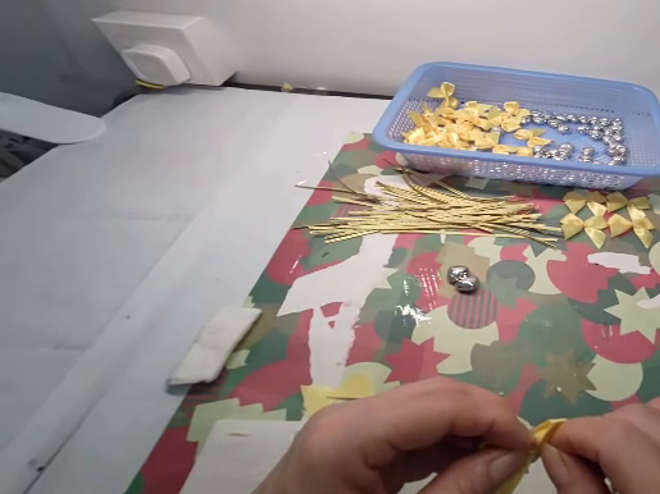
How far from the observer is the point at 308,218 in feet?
1.270

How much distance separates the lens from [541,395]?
0.258 metres

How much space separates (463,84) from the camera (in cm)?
42.2

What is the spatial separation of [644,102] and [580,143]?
91 millimetres

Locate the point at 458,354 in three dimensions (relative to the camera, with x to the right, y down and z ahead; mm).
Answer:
(80, 95, 287)

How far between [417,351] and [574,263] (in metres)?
0.140

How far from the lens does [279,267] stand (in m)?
0.364

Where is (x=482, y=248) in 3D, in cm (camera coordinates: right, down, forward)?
(11.4, 0.7, 33.0)

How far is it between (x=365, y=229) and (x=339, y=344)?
0.113m

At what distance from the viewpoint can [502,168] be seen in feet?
1.162

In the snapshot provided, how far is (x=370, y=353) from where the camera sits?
304 millimetres

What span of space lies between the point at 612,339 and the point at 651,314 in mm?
40

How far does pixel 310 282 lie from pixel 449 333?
0.365 ft

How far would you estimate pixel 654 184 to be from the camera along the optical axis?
1.054 feet

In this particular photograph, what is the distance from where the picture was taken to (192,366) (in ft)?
1.074

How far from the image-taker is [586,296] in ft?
0.921

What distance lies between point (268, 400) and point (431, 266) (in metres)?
0.135

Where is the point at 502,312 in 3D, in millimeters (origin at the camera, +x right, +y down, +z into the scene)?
(115, 67, 294)
